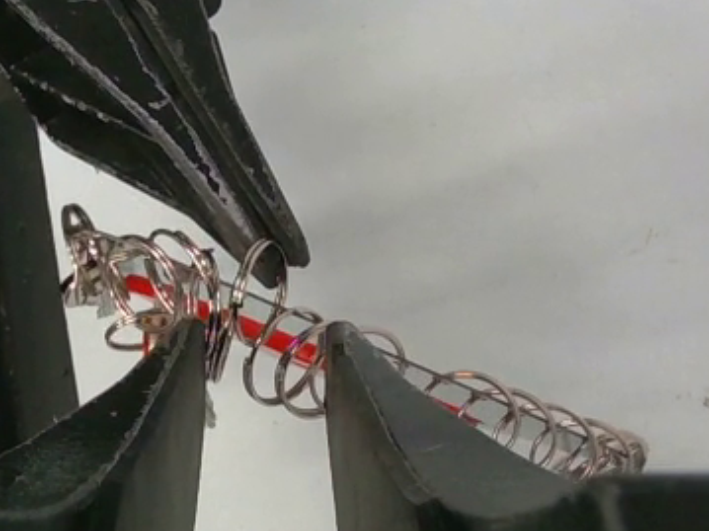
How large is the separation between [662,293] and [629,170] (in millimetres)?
56

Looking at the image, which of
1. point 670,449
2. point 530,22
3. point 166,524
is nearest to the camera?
point 166,524

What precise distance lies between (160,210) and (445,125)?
139mm

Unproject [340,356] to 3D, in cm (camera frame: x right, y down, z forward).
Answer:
(-0.2, 1.4, 12.4)

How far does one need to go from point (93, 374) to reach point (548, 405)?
192 millimetres

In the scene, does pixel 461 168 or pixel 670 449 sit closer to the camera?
pixel 670 449

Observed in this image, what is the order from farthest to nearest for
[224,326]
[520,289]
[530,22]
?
[530,22] > [520,289] > [224,326]

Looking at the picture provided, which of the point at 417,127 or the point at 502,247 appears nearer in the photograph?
the point at 502,247

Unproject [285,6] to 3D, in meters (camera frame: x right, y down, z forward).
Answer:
(-0.036, -0.133, 0.393)

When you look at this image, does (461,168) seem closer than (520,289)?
No

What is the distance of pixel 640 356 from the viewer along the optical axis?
0.32 meters

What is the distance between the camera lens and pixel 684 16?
370 millimetres

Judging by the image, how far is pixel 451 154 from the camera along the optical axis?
35.6 centimetres

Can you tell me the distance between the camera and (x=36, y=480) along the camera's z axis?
2.83 inches

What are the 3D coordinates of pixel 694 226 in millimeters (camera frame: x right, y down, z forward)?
(140, -17, 335)

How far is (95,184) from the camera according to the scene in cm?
36.9

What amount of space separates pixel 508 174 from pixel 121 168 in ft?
0.69

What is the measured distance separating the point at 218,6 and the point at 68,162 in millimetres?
203

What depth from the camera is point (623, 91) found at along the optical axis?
359 millimetres

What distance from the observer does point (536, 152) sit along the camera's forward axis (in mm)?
352

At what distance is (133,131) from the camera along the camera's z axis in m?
0.16

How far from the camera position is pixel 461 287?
0.33 meters

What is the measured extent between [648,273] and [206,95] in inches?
9.28
